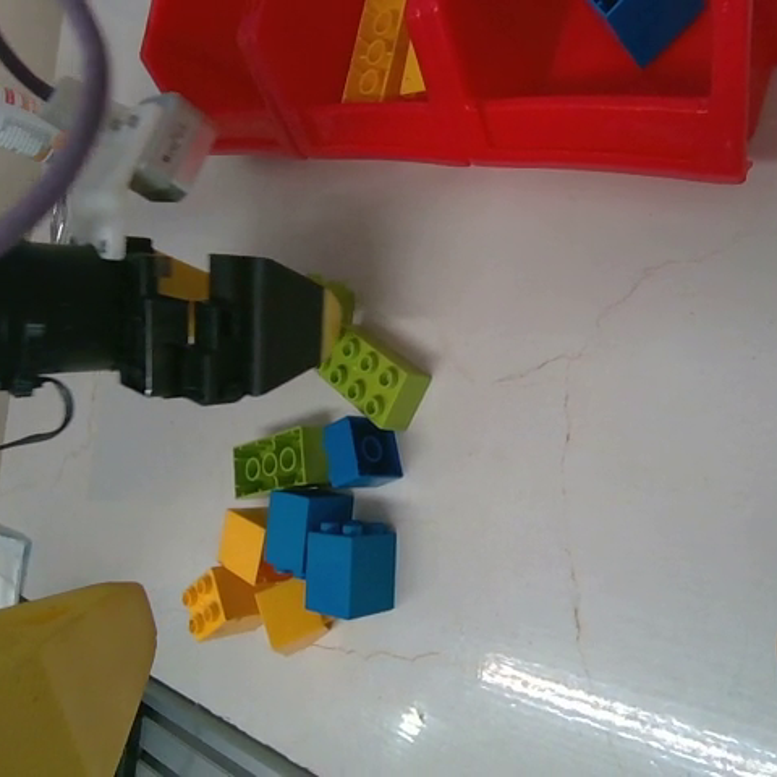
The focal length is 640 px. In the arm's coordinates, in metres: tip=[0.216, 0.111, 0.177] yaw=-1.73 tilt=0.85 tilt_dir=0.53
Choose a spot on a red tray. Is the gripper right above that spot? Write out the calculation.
Red tray: pixel (575, 106)
Where the gripper would land: (740, 541)
Gap right in the picture ≈ -0.038 m
Gap up in the picture ≈ 0.158 m
Picture right, in the arm's axes = (cos(yaw), sin(yaw)) = (cos(-1.73), sin(-1.73)) = (-0.159, -0.987)
Picture up, in the arm's axes = (-sin(yaw), cos(yaw)) = (0.987, -0.159)
Move = gap right · picture right + gap up · picture up = -0.038 · (-0.159, -0.987) + 0.158 · (0.987, -0.159) = (0.162, 0.012) m
Goal = tip + move = (0.216, 0.111) + (0.162, 0.012) = (0.378, 0.123) m
Length of the move = √(0.162² + 0.012²) = 0.162 m
Lined up (within 0.02 m)? 0.162 ≥ 0.02, so no
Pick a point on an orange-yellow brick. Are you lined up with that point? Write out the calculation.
Orange-yellow brick: pixel (219, 599)
Where the gripper would land: (740, 541)
Gap right in the picture ≈ -0.261 m
Gap up in the picture ≈ -0.043 m
Picture right, in the arm's axes = (cos(yaw), sin(yaw)) = (cos(-1.73), sin(-1.73)) = (-0.159, -0.987)
Picture up, in the arm's axes = (-sin(yaw), cos(yaw)) = (0.987, -0.159)
Move = gap right · picture right + gap up · picture up = -0.261 · (-0.159, -0.987) + (-0.043) · (0.987, -0.159) = (-0.001, 0.264) m
Goal = tip + move = (0.216, 0.111) + (-0.001, 0.264) = (0.215, 0.375) m
Length of the move = √((-0.001)² + 0.264²) = 0.264 m
Lined up (within 0.02 m)? 0.264 ≥ 0.02, so no
